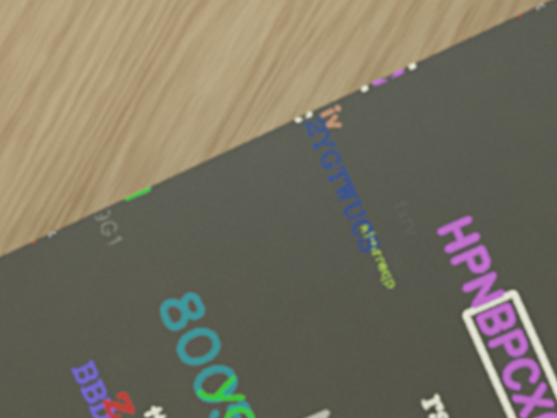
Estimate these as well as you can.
Of the point at (368,70) and the point at (485,298), the camera is closer to the point at (485,298).
Straight-line distance, the book located at (479,354) to the point at (232,225): 2.4in.
In camera coordinates, the book located at (479,354) has a depth of 6.7in.
From where the picture was taken, the point at (493,229) is about 6.6in away.
The distance from the camera to the point at (104,319) is 7.5in.
The real-world distance between the point at (266,185) and the point at (459,310) is approximately 1.9in.
Taking depth into account, the point at (493,229) and the point at (485,298) are 0.6in apart.
